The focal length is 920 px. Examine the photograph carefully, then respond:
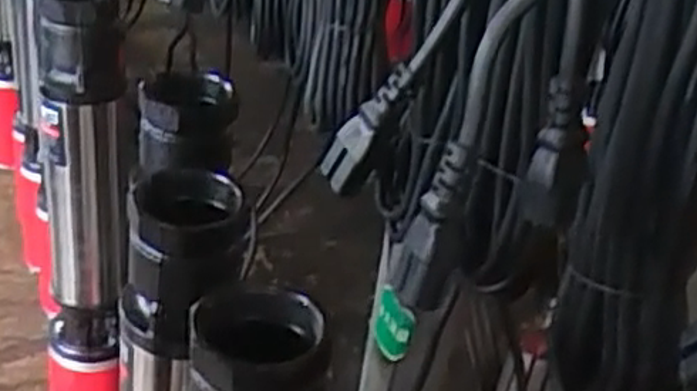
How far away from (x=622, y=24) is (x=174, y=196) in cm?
22.1

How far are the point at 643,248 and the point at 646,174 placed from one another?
38 millimetres

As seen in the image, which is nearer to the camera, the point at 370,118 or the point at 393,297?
the point at 370,118

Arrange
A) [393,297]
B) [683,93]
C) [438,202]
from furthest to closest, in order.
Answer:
1. [393,297]
2. [683,93]
3. [438,202]

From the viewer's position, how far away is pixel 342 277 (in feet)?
3.592

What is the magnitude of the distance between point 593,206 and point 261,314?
17.4 cm

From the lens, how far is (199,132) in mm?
536

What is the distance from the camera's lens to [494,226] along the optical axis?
54.5 cm

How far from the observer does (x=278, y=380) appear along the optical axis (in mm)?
339

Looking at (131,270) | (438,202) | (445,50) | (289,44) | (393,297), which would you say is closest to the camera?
(438,202)

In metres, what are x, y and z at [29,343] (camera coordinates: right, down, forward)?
(-0.334, 0.155, 0.942)

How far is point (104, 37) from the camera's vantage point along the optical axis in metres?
0.644

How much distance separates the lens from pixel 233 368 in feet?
1.098

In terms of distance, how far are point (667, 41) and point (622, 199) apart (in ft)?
0.263

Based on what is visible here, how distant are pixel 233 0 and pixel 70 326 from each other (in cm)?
37.6

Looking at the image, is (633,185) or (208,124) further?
(208,124)

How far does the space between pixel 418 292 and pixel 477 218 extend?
0.208 meters

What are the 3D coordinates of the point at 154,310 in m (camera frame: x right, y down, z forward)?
(-0.093, 0.055, 0.432)

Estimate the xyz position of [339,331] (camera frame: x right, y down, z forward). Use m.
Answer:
(-0.011, 0.152, 1.025)

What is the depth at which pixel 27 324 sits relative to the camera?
0.974 m

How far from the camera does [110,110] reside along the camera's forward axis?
65.9 centimetres

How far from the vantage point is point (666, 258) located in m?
0.439

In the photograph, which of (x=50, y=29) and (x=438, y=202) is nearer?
(x=438, y=202)
